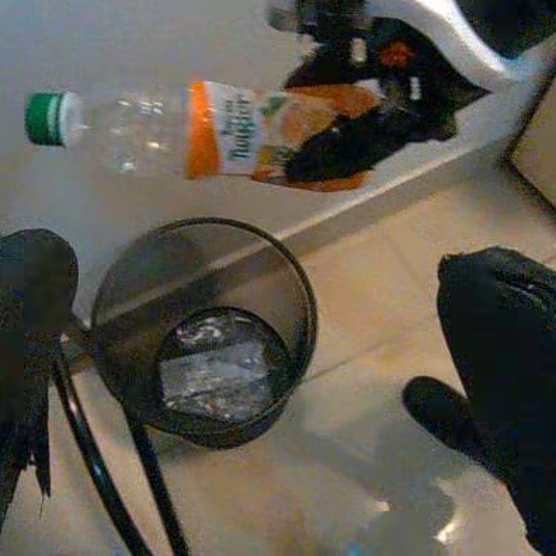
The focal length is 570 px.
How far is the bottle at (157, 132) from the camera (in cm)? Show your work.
Actual size ≈ 15.3 cm
Edges: (26, 129), (311, 137)
Apparent size = √((311 − 26)² + (137 − 129)²) = 285 px
Distance from the camera = focal length × actual size / apparent size = 570 × 15.3 / 285 = 30.6 cm
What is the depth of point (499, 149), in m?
0.873
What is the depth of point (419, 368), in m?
0.797
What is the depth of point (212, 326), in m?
0.796
